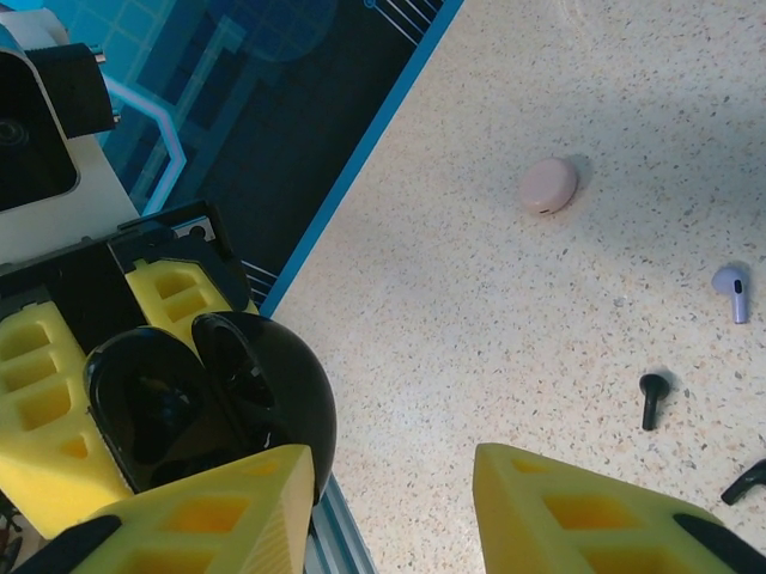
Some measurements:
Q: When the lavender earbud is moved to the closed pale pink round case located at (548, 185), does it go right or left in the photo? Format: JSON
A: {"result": "left"}
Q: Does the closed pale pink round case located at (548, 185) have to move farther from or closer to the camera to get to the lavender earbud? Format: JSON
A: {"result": "closer"}
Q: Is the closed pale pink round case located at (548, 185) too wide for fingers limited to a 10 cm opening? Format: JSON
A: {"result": false}
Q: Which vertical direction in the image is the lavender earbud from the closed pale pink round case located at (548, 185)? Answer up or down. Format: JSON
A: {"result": "down"}
